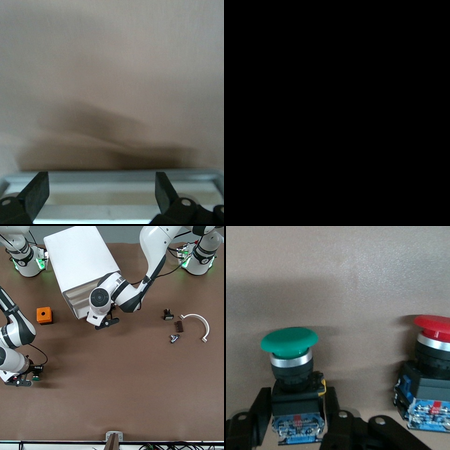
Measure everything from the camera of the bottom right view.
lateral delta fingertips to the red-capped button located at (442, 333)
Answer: 3.8 inches right
